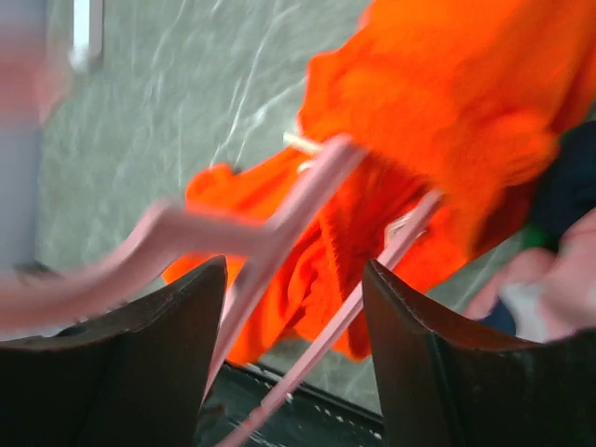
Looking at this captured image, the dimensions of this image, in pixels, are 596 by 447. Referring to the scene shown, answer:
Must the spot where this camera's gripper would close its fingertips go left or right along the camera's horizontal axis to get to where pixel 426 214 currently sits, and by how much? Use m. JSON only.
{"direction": "right", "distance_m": 0.067}

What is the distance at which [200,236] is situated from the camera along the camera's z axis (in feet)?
0.399

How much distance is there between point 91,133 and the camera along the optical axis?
0.500 metres

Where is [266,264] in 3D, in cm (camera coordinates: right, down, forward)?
(-1.6, 1.8, 14.9)

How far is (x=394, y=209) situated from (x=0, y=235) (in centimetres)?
60.7

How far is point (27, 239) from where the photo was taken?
0.589 m

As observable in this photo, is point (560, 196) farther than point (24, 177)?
No

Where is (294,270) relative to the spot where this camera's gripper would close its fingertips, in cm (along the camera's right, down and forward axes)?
(-0.4, 2.4, 17.2)

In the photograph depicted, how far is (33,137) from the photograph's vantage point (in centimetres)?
56.3

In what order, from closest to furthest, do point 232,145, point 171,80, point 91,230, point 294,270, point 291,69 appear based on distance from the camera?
point 294,270 < point 291,69 < point 232,145 < point 171,80 < point 91,230

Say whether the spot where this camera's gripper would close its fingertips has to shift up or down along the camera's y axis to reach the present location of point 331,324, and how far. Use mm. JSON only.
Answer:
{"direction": "down", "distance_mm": 47}

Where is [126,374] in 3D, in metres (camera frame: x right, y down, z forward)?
(-0.033, 0.028, 0.067)

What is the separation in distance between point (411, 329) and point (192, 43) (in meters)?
0.428

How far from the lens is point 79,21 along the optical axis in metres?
0.462

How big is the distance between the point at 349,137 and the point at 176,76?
0.357 meters

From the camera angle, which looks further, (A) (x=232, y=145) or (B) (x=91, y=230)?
(B) (x=91, y=230)

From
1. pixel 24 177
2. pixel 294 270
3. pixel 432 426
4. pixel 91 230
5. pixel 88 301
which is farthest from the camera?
pixel 24 177

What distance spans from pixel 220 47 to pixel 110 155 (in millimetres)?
217

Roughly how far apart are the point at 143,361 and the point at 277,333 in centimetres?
26.6

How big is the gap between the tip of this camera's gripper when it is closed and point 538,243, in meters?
0.151

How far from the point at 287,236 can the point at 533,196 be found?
0.513 ft

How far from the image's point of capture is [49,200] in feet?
1.828

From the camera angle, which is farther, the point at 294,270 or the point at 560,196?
the point at 294,270

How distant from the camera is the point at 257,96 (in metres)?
0.377

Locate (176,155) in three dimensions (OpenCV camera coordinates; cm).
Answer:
(-15.2, -7.9, 43.2)

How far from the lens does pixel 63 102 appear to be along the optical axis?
1.717ft

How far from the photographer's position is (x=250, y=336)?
1.074 feet
